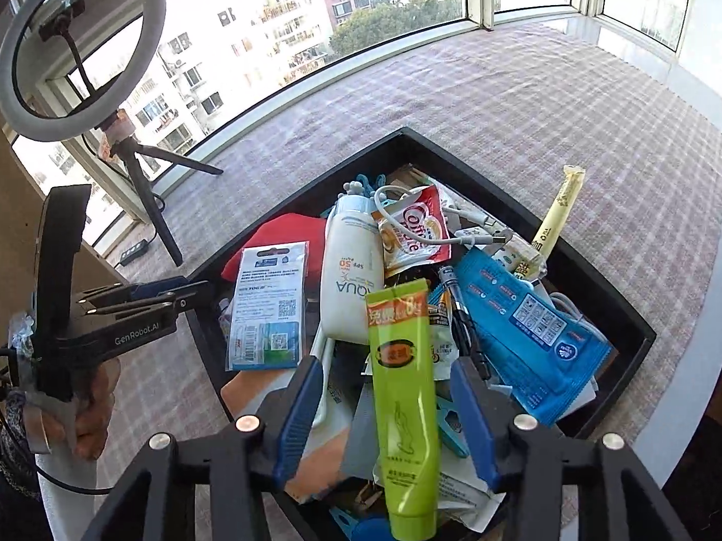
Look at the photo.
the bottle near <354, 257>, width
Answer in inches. To fit around the bottle near <354, 257>, the fingers should spread 1.7 inches.
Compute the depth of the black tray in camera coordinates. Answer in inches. The depth of the black tray is 9.4 inches.
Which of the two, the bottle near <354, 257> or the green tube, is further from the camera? Depth comparison of the bottle near <354, 257> and the green tube: the farther is the bottle.
